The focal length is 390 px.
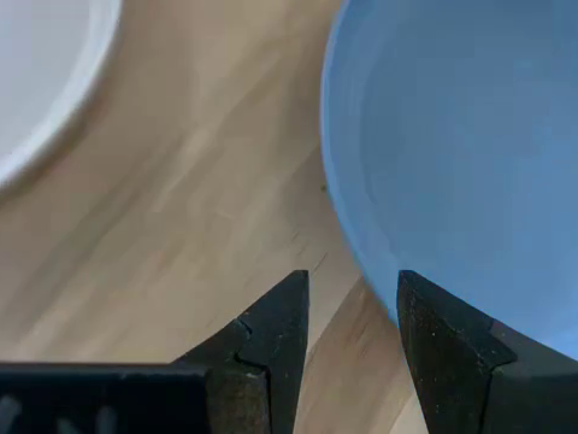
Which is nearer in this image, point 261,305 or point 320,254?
point 261,305

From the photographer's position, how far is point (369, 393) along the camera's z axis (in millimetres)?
145

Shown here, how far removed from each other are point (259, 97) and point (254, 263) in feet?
0.204

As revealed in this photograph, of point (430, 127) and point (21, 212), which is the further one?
point (430, 127)

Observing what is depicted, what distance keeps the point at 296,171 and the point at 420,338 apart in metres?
0.083

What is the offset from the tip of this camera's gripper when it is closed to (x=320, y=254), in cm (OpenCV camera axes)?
(-0.7, -0.6, 3.9)

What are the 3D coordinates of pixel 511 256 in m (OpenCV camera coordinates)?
(0.093, 0.016, 0.154)

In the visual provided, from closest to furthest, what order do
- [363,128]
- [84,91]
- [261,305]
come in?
[261,305] < [84,91] < [363,128]

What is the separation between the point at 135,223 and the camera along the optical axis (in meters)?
0.134

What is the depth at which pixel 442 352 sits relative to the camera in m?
0.073

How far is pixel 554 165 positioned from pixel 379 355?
0.114m

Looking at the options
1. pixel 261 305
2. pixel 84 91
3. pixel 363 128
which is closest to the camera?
pixel 261 305

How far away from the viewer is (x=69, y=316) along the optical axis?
0.127m

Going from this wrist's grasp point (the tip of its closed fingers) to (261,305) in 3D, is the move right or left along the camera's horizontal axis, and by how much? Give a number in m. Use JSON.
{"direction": "left", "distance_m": 0.025}

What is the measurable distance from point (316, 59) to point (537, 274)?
128mm

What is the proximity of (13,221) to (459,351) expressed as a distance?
13.1 centimetres

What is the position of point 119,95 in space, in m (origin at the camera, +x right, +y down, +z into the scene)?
(-0.057, -0.041, 0.138)

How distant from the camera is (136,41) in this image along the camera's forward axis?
141 millimetres

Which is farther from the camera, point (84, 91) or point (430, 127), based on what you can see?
point (430, 127)

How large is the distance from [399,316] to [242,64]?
0.352 ft

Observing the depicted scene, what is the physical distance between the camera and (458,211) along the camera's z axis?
15.2cm

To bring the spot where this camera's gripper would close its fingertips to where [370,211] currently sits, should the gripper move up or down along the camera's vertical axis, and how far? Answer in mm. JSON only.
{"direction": "up", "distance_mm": 22}

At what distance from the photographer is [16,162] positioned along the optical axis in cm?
11.6

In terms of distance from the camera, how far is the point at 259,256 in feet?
0.465

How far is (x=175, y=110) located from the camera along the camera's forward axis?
14.1cm

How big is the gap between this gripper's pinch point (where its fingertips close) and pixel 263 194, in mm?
55

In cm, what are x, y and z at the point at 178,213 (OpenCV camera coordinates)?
(-3.7, -0.1, 13.8)
